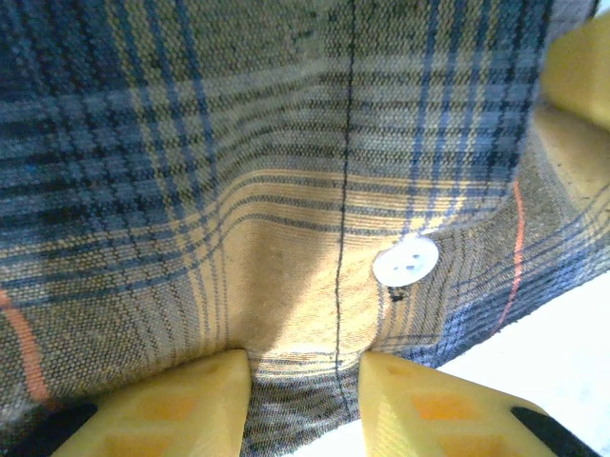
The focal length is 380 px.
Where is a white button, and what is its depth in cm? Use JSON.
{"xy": [401, 266], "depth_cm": 8.3}
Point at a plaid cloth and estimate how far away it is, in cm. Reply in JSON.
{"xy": [134, 211], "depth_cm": 5.8}
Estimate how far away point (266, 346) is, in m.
0.082
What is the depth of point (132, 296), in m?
0.062
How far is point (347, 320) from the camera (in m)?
0.084
